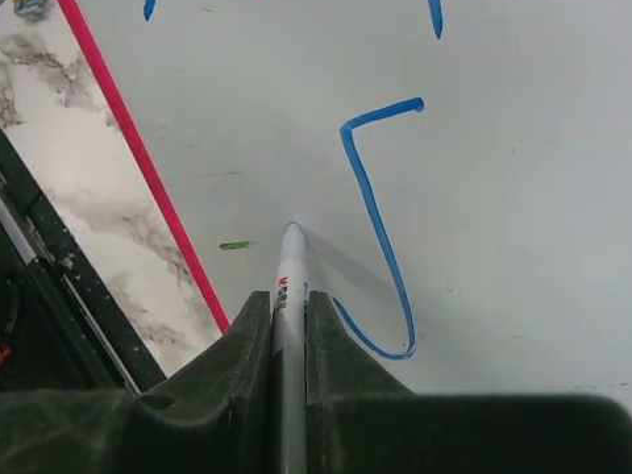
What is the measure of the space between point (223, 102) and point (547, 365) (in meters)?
0.157

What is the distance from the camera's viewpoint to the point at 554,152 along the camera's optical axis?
154mm

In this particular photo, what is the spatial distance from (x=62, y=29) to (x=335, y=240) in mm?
347

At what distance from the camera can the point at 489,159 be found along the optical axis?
0.159 metres

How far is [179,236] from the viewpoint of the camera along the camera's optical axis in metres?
0.196

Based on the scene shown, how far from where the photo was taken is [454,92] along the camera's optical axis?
0.150m

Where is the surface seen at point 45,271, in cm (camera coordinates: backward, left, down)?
(-36.4, 19.2, 2.5)

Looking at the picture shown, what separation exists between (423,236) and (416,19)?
0.071 m

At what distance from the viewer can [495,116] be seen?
151mm

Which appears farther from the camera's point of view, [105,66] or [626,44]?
[105,66]

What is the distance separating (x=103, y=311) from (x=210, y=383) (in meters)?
0.298

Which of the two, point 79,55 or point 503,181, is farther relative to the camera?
point 79,55

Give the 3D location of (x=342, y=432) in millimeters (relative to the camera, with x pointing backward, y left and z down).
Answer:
(-32, -2, 12)

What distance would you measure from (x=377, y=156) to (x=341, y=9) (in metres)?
0.045

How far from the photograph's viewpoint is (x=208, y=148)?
17.3 centimetres

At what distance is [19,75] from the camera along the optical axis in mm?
412

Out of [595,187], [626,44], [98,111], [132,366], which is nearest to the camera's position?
[626,44]

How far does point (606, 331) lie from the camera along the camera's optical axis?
18.8cm

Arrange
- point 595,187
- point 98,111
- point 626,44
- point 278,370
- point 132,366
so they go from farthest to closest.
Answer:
point 98,111, point 132,366, point 595,187, point 626,44, point 278,370

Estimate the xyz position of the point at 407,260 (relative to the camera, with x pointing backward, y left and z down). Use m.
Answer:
(-0.185, -0.033, 0.008)

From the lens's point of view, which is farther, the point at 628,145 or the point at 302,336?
the point at 628,145

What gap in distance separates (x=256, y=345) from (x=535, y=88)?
106 mm

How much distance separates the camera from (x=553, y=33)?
0.136 m
